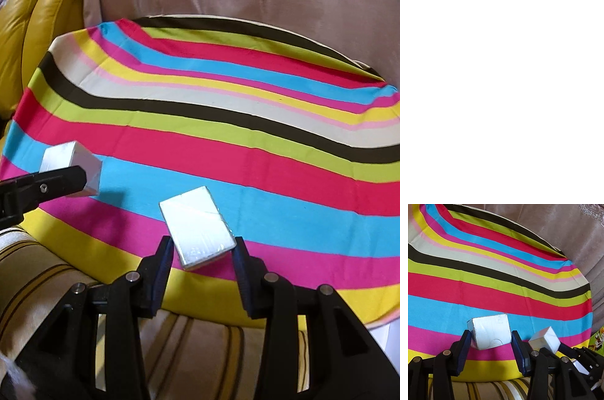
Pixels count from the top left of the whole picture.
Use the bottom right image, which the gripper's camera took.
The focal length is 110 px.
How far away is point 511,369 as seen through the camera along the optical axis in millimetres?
175

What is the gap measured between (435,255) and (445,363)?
30.8 centimetres

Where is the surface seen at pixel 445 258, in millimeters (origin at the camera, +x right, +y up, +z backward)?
(-173, 130, -255)

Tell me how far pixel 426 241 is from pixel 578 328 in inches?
25.73

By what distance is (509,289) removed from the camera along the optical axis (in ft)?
1.00

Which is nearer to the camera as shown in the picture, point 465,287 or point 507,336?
point 507,336

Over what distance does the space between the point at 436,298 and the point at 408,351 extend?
12.0 cm

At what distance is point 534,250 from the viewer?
1.822 feet

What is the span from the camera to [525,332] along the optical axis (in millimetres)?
244

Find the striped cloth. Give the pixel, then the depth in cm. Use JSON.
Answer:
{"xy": [457, 288], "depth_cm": 21.9}

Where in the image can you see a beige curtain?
[578,220]

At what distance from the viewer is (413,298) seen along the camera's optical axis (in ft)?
0.50

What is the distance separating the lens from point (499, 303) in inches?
9.99

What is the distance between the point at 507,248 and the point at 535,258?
0.17 metres

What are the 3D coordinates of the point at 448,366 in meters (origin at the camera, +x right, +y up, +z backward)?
(-0.041, -0.048, -0.059)

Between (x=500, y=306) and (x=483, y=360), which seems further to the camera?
(x=500, y=306)

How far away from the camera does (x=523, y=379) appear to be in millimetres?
164

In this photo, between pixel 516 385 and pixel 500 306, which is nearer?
pixel 516 385

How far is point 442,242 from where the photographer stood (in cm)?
29.0

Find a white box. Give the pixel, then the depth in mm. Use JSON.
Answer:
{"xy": [492, 332], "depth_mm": 102}
